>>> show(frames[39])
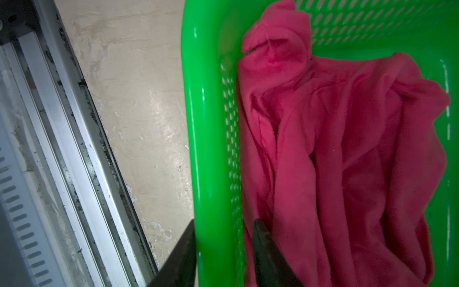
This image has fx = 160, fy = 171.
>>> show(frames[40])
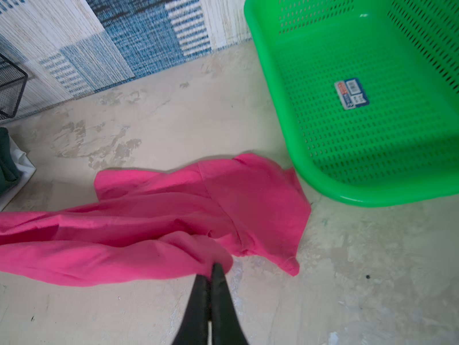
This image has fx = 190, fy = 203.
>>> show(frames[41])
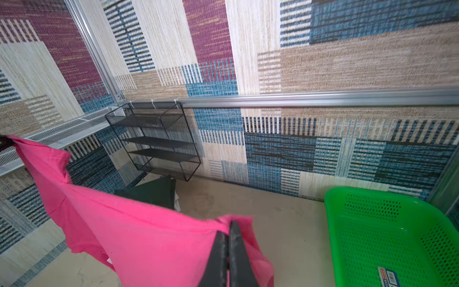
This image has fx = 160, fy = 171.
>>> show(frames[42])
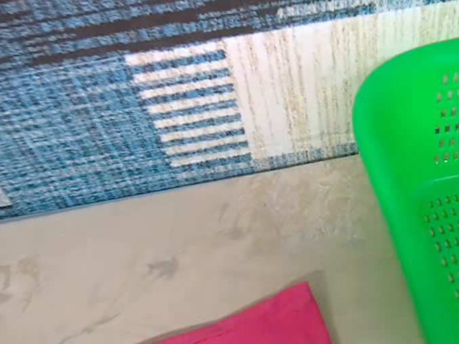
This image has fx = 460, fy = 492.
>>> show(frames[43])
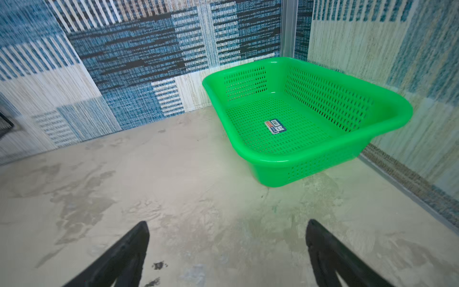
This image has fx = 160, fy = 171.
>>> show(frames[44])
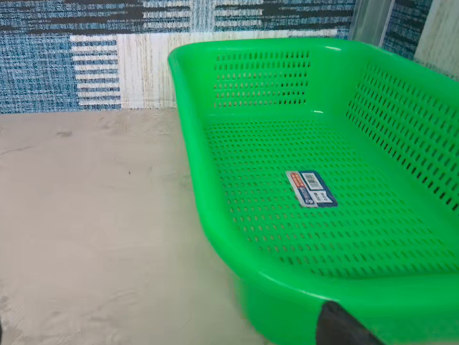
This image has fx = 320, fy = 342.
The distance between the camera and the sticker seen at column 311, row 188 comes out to 359mm.
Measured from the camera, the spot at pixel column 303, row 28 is 494mm away.
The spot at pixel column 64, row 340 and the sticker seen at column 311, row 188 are 260mm apart.
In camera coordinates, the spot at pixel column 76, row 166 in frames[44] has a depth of 350mm.
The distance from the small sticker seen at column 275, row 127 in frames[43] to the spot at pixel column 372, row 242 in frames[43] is 250mm.
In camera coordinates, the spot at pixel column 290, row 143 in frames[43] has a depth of 338mm.
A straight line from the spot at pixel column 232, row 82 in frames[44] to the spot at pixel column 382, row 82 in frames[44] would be 175mm long.
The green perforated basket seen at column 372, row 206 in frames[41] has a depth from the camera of 496mm.
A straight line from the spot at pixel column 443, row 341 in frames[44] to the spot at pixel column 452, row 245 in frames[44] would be 89mm long.
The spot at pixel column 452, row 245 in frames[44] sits 317mm from the camera.
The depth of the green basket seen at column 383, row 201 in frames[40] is 178mm.
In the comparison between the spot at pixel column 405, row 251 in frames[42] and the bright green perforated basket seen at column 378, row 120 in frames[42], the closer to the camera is the spot at pixel column 405, row 251 in frames[42].
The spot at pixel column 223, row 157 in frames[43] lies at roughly 346mm from the camera.
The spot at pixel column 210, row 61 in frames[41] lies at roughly 535mm from the camera.
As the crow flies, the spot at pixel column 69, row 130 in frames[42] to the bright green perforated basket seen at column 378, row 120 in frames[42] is 243mm.
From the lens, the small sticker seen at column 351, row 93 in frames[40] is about 328mm away.
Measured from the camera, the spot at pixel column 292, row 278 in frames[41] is 433mm away.
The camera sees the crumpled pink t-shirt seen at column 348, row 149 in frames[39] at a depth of 134mm.
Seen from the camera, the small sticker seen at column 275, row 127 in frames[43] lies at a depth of 386mm.
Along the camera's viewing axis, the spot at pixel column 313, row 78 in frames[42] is 348mm out.
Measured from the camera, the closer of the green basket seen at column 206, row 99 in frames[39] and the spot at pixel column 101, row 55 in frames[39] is the green basket seen at column 206, row 99 in frames[39].
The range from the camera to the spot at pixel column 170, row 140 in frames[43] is 419mm.
